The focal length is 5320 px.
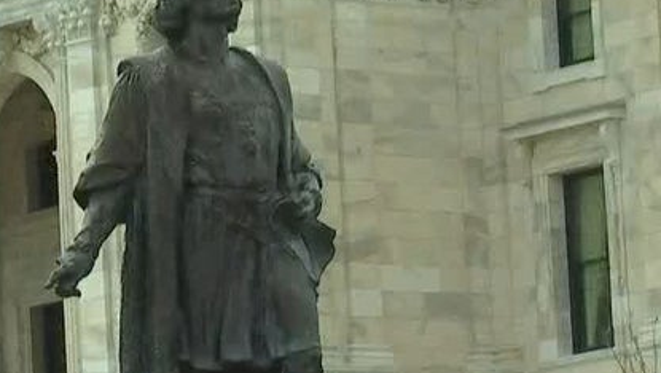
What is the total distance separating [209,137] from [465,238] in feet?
147

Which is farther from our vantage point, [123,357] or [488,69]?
[488,69]

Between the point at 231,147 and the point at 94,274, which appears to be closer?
the point at 231,147

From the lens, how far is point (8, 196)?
247 feet

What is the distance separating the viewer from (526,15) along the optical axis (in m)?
66.6

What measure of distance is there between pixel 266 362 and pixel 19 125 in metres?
53.8

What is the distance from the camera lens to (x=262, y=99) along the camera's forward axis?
22461mm

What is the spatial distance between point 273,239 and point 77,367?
47.2 m

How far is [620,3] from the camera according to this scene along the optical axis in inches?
2570

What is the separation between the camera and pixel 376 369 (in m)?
65.9

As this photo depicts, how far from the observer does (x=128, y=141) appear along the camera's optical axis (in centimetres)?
2236

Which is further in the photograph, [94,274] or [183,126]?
[94,274]

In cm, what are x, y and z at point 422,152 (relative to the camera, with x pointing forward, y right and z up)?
(6659, 116, 43)

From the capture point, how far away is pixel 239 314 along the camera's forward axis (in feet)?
72.3

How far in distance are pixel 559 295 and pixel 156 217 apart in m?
44.3

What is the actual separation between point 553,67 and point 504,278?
109 inches

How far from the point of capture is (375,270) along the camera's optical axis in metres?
65.9

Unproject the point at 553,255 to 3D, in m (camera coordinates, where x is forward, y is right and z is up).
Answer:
(66.34, 2.78, -0.86)

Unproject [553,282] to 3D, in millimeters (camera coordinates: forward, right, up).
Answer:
(66330, 2781, -1202)

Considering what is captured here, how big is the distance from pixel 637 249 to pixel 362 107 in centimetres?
388

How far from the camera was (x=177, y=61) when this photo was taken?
22.5 m
